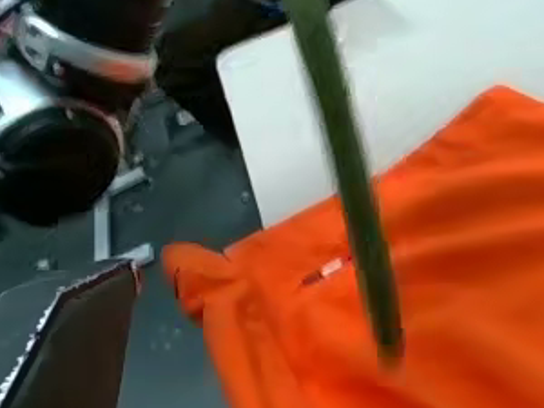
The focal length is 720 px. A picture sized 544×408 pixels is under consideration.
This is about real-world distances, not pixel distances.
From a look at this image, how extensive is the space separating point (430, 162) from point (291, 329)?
12.8 centimetres

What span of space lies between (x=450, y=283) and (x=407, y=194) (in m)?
0.065

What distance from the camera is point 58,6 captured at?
327 millimetres

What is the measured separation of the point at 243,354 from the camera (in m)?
0.280

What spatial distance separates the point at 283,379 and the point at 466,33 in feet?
1.074

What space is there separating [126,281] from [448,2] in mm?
516

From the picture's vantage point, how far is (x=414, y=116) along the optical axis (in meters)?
0.454

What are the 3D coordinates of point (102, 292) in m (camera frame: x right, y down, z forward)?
(-0.021, 0.011, 0.089)

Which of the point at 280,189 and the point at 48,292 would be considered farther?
the point at 280,189

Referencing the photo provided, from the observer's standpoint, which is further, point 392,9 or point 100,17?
point 392,9

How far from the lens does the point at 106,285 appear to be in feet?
0.296

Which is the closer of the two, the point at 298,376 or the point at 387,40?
the point at 298,376

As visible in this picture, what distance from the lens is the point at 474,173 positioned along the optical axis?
1.161ft

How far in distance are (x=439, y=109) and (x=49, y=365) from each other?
40.6cm

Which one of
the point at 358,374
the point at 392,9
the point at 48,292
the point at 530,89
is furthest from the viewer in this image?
the point at 392,9

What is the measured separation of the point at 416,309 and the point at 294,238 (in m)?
0.088

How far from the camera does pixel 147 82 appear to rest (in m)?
0.364

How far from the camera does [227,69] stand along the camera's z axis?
1.940 feet

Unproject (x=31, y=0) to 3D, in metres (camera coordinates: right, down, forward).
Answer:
(-0.108, -0.091, 0.334)

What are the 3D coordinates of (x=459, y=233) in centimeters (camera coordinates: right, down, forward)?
(8.9, 1.4, 33.8)

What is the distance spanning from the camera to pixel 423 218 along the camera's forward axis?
0.351m

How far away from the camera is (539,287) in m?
0.295

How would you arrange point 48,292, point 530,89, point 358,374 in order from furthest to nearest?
point 530,89
point 358,374
point 48,292
